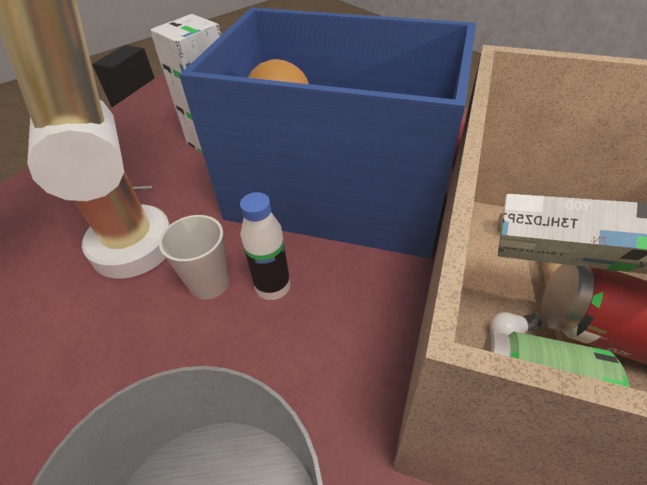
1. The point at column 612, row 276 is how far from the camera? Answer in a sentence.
The distance from the camera to the point at column 612, row 276 is 40.1 cm.
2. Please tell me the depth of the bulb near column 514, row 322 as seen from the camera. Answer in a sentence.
In camera coordinates, the bulb near column 514, row 322 has a depth of 44.5 cm.
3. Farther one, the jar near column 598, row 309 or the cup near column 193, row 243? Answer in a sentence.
Of the two, the jar near column 598, row 309 and the cup near column 193, row 243, the farther is the cup.
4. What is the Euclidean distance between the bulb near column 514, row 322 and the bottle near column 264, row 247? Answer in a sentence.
Measured point to point, the bulb near column 514, row 322 and the bottle near column 264, row 247 are 27.6 cm apart.
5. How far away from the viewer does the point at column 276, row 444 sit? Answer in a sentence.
From the viewpoint of this photo, the point at column 276, row 444 is 40.3 cm away.
